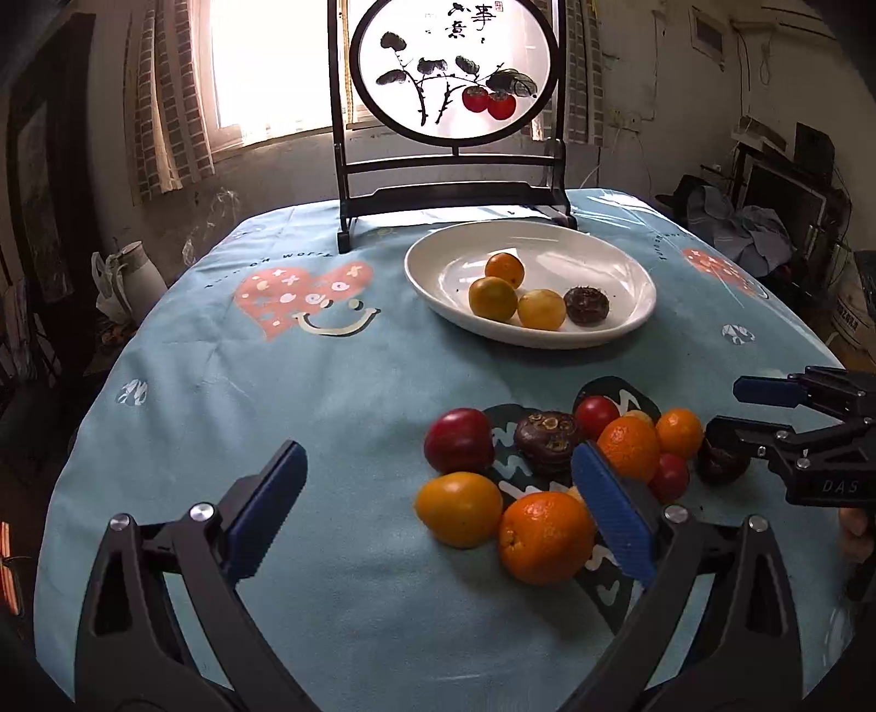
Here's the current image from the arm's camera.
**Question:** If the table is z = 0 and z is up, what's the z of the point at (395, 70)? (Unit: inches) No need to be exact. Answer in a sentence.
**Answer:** Its height is 10in.

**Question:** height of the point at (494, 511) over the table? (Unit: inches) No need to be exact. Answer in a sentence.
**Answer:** Its height is 1in.

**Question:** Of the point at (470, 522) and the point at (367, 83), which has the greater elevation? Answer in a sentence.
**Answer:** It's the point at (367, 83).

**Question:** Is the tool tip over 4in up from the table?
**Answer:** No

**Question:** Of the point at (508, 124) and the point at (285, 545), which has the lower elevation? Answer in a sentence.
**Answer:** The point at (285, 545) is lower.

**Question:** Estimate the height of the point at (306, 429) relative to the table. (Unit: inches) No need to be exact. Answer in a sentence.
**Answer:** Its height is 0in.

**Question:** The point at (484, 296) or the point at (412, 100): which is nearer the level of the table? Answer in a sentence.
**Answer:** The point at (484, 296) is lower.

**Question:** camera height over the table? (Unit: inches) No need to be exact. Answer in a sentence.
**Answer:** It's 7in up.

